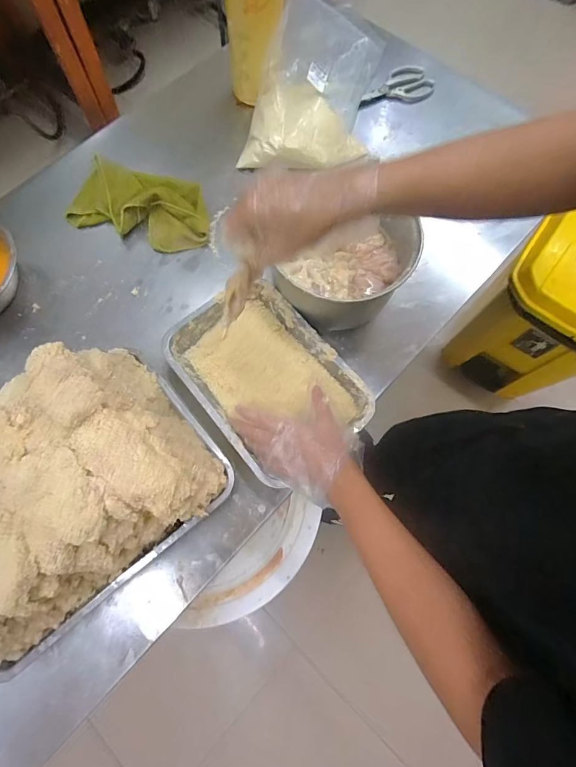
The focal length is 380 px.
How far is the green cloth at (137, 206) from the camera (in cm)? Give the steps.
Edge pixels: (73, 198), (210, 233)
Real size: about 26.7 cm
Apparent size = sqrt((210 - 73)^2 + (233 - 198)^2) = 141 px
Distance from the camera = focal length * real size / apparent size = 380 * 26.7 / 141 = 72.0 cm
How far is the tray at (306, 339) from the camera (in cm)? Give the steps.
Edge pixels: (167, 336), (282, 485)
Real size: about 29.9 cm
Apparent size = sqrt((282 - 167)^2 + (485 - 336)^2) = 188 px
Distance from the camera = focal length * real size / apparent size = 380 * 29.9 / 188 = 60.4 cm
